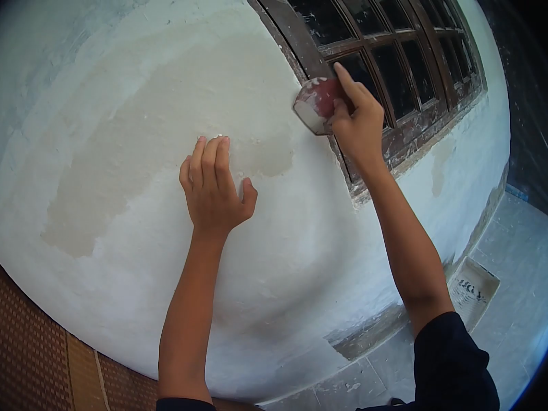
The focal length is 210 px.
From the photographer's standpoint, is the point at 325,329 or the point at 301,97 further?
the point at 325,329

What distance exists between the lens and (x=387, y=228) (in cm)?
26.9

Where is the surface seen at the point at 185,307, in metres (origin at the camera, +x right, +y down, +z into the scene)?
(-0.117, 0.139, 0.241)

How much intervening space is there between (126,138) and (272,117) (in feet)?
0.75

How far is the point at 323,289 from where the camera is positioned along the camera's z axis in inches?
20.22

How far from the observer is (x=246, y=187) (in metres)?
0.31

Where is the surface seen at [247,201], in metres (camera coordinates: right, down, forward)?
(-0.039, -0.006, 0.312)

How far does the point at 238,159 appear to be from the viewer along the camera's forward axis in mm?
321

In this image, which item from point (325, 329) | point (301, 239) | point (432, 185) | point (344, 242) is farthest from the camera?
point (325, 329)

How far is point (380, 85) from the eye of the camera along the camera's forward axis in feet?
1.23

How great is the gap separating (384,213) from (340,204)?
0.15m

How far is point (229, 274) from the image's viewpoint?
0.40 m

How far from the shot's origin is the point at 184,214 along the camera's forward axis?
1.068ft

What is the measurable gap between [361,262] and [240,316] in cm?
34.4

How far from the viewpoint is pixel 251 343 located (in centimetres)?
53.4

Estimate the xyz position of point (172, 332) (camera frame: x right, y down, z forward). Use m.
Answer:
(-0.134, 0.172, 0.222)

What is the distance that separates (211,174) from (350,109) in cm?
21.1

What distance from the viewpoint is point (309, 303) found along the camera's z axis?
526mm

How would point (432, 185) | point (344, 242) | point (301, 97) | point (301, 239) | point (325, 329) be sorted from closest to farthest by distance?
1. point (301, 97)
2. point (301, 239)
3. point (344, 242)
4. point (432, 185)
5. point (325, 329)

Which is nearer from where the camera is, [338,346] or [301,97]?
[301,97]

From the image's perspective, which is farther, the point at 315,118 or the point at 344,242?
the point at 344,242

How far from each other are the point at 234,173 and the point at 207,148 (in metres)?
0.08

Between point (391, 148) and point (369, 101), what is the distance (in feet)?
0.93
